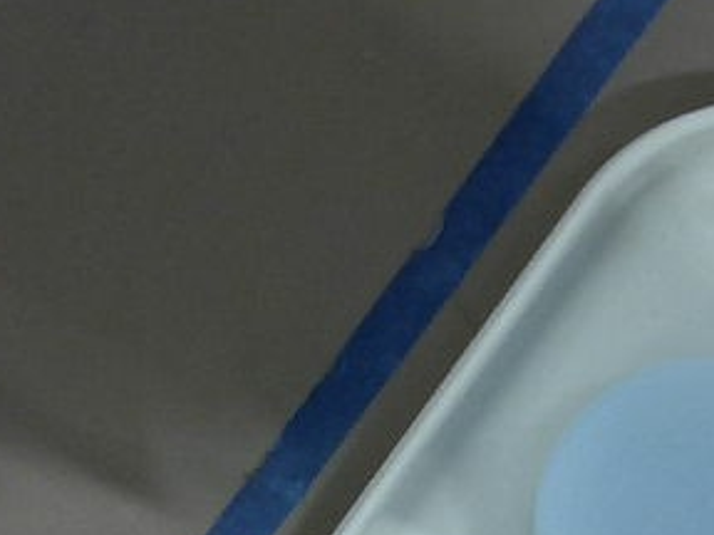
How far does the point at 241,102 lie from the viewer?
187 mm

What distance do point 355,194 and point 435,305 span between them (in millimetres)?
24

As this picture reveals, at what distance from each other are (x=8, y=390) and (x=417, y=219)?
0.07 meters

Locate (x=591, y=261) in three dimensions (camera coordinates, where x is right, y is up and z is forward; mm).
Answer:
(40, 1, 194)

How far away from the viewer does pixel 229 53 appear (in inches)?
7.28

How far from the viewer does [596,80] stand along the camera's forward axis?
0.629 ft

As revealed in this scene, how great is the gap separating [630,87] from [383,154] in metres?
0.04

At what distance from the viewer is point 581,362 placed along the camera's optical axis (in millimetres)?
198

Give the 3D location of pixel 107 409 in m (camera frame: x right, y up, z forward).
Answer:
(-0.042, -0.024, 0.196)

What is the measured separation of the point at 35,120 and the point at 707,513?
0.384ft

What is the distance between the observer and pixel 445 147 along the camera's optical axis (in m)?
0.19

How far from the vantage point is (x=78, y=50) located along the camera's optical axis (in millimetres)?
183

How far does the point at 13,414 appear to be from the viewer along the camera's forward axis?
0.638ft

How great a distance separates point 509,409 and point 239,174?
0.202ft

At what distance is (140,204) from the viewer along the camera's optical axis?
0.19 meters

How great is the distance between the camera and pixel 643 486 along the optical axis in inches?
6.34

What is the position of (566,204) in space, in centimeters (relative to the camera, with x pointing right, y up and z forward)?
(3.6, 1.1, 19.6)

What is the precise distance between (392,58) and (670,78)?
1.88 inches
